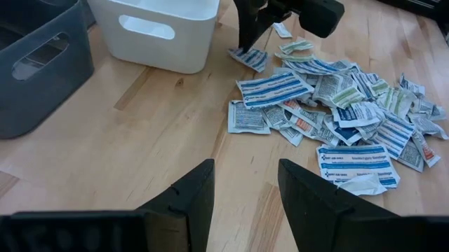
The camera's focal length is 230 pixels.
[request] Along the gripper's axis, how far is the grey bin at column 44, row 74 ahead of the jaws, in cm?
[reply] 9.5 cm.
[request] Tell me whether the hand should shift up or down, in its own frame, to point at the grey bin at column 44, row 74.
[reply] In the end effector's frame, pointing straight at the grey bin at column 44, row 74 requires the gripper to move up.
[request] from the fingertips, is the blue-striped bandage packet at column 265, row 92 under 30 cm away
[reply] yes
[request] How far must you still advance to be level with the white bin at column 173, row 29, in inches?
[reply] Looks like 5.7 in.
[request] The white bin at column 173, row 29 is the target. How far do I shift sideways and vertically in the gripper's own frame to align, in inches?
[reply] In the end effector's frame, pointing the fingers straight at the white bin at column 173, row 29 calls for a shift of 2.4 in left and 2.8 in up.
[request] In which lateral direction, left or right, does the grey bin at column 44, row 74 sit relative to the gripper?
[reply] For the grey bin at column 44, row 74, it's left.
